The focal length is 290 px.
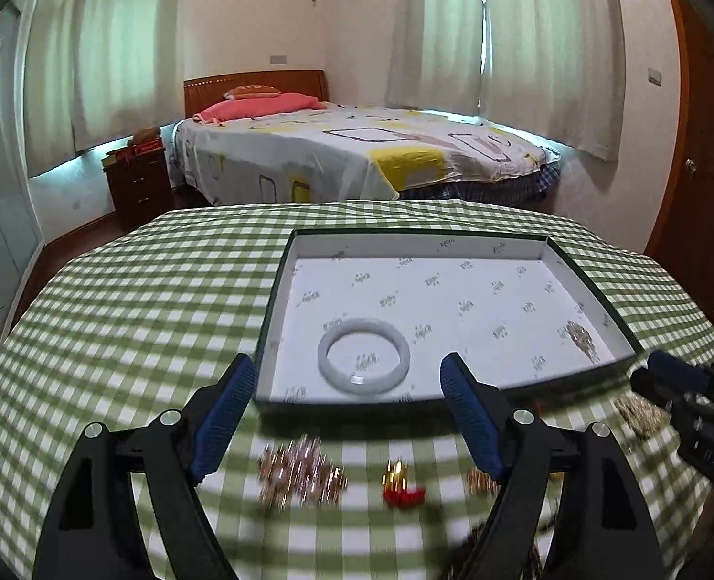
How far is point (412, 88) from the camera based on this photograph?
1701 mm

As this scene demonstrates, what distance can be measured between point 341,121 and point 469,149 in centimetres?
50.7

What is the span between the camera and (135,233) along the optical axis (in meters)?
0.441

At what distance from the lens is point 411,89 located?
1709mm

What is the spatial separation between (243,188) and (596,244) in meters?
1.061

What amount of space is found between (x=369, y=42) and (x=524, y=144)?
5.391 ft

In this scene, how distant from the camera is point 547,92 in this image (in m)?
1.069

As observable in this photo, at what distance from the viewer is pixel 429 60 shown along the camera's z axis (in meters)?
1.478

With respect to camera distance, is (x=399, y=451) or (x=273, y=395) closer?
(x=399, y=451)

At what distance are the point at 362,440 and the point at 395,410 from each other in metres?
0.032

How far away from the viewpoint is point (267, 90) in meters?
1.759

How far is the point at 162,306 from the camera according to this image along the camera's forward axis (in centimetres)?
25.9

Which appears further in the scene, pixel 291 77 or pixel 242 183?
pixel 291 77

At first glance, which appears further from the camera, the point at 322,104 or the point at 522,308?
the point at 322,104

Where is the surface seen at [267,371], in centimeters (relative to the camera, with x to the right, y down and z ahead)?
(-6.1, 5.6, 19.1)

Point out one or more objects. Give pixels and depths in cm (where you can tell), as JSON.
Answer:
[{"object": "pale bangle", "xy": [364, 362]}, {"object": "small red-and-gold charm", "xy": [401, 484], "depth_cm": 14.0}, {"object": "green checked desk", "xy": [123, 317], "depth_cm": 24.0}, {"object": "shallow white-lined box", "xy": [271, 317], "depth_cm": 21.9}]

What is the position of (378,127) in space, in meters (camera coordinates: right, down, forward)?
(0.076, -0.533, 0.866)

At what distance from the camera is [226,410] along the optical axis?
8.2 centimetres
